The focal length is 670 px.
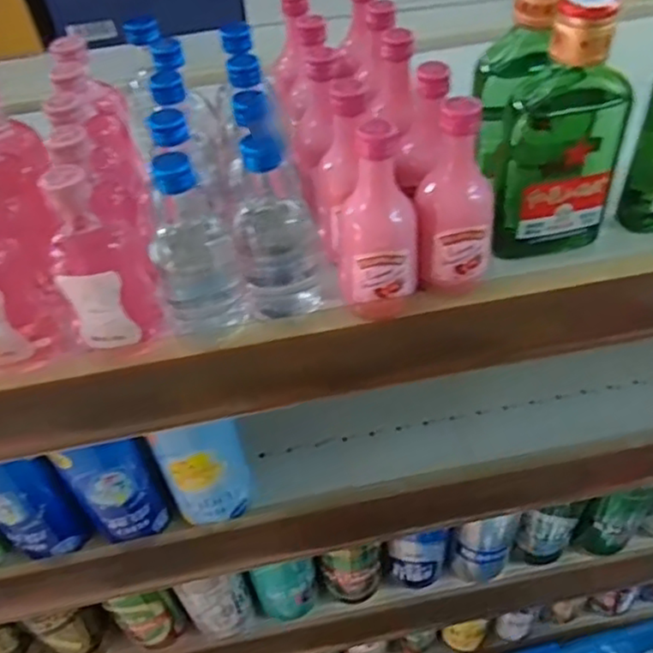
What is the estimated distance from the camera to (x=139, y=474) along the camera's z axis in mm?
443

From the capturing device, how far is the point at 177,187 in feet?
0.949

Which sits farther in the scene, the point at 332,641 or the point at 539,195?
the point at 332,641

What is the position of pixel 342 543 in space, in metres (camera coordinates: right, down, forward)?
(0.015, 0.200, 0.613)

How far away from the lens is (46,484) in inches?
17.16

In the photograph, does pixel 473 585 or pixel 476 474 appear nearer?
pixel 476 474

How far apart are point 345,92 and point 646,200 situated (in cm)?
18.0

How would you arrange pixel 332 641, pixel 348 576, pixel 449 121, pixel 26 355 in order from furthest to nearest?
pixel 332 641, pixel 348 576, pixel 26 355, pixel 449 121

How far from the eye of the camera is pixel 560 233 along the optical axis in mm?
362

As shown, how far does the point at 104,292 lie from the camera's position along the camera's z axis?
31.2 cm

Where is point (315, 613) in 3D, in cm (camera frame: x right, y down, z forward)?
(-1.1, 29.7, 68.9)

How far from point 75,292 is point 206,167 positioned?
0.107 metres

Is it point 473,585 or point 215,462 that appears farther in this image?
point 473,585

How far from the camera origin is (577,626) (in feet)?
2.808

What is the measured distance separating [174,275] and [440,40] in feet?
1.365

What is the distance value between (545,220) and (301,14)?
196 mm

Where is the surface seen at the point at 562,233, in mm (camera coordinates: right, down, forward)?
(128, -51, 362)

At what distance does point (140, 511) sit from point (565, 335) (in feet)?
1.056

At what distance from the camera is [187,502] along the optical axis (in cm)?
46.8

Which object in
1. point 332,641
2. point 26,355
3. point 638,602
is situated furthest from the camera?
point 638,602

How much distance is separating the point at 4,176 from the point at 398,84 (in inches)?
8.46

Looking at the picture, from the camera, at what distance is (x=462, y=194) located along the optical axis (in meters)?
0.327

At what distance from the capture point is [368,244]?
1.047 ft
